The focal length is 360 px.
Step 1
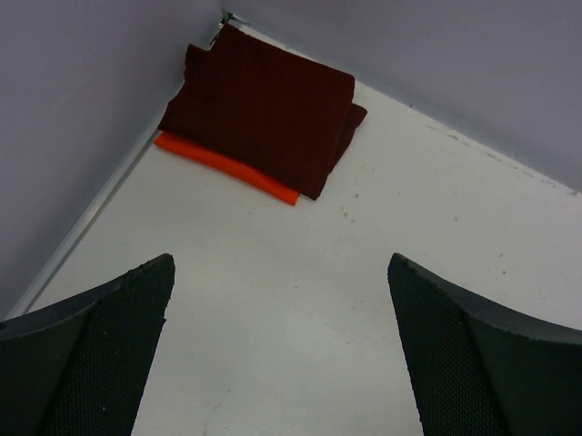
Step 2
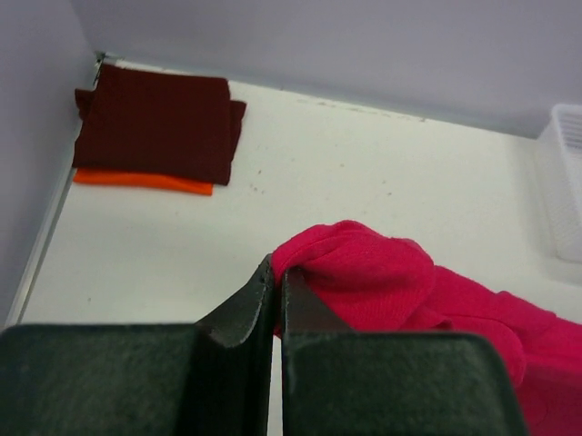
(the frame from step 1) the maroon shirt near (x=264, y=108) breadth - 27.7 centimeters
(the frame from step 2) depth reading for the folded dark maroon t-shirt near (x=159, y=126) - 61.2 centimeters
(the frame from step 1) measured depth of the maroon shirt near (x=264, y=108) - 52.7 centimeters
